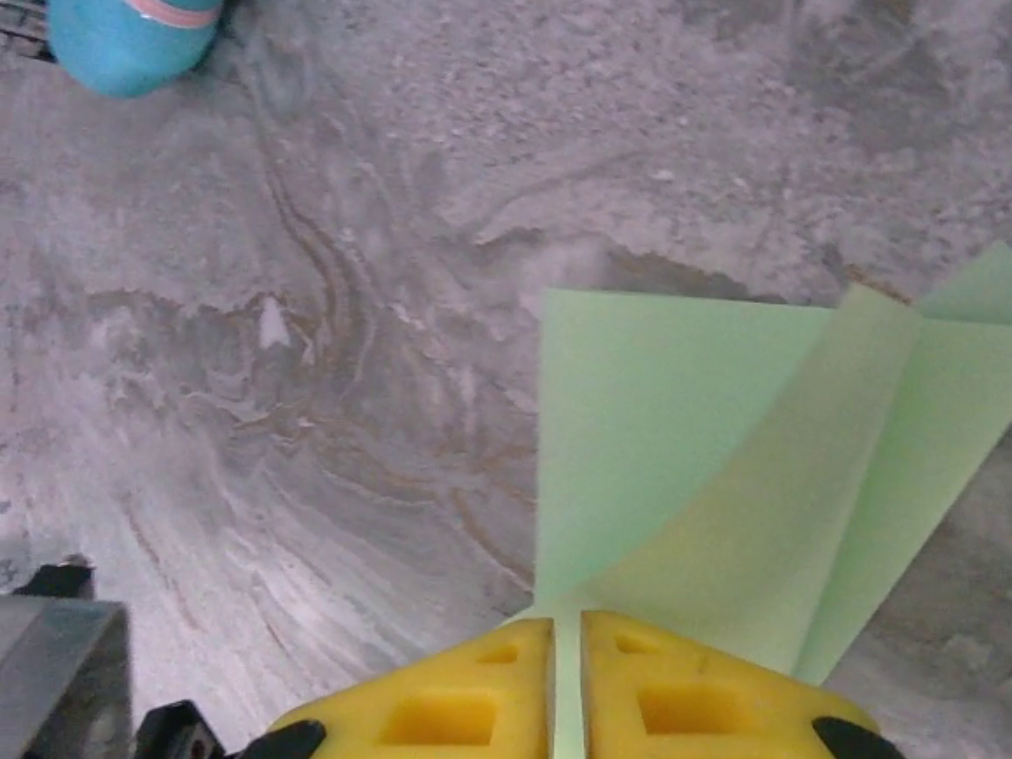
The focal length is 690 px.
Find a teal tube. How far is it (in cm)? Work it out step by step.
Pixel: (131, 30)
Opposite edges: (48, 33), (215, 33)
Span in pixels = 215 − 48 = 167 px
Physical span ≈ 5.6 cm
Distance = focal length × physical span / span in pixels = 690 × 5.6 / 167 = 23.1 cm
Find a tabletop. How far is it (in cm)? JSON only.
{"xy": [350, 319], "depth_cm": 19.6}
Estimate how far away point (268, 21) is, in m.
0.218
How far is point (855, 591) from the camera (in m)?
0.099
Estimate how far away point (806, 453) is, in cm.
10.0
